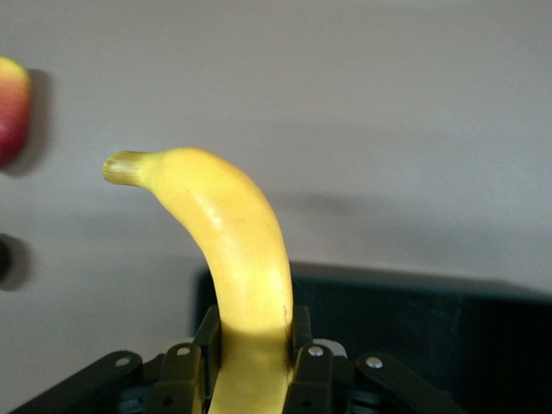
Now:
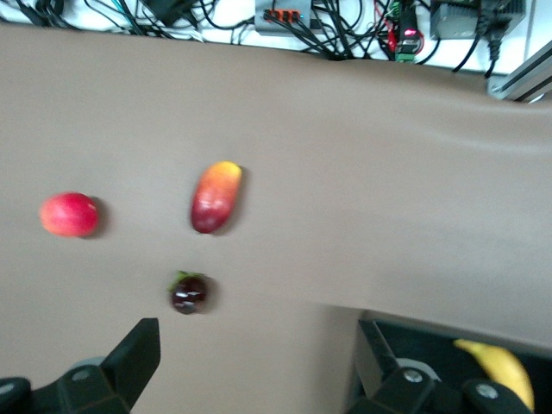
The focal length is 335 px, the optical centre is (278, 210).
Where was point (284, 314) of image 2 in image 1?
[123, 275]
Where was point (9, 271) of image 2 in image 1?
out of view
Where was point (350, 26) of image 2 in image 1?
out of view
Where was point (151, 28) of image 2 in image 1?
out of view
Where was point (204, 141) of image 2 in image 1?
out of view
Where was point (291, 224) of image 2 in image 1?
[117, 145]
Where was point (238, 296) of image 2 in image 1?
[56, 257]
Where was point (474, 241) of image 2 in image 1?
[380, 139]
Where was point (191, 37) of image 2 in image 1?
out of view
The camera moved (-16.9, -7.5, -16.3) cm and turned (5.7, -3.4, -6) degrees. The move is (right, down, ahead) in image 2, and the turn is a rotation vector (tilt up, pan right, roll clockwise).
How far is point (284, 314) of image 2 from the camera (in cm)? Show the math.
Match in image 1: (123, 275)
Lens distortion: small
With the camera's turn undone = (123, 275) rotated by (-5.7, 3.4, 6) degrees = (136, 292)
Parallax in x = 136 − 284 = -148 px
Pixels from centre = 136 − 278 = -142 px
Depth = (focal length × move right − pixels from centre × move ahead) / parallax = (335 × (-16.9) − (-142) × (-16.3)) / (-148) = (-5661.5 − 2314.6) / (-148) = -7976.1 / (-148) = 53.9 cm
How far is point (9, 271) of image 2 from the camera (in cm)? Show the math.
Match in image 1: out of view, so can't triangulate
Depth ≈ 59.7 cm
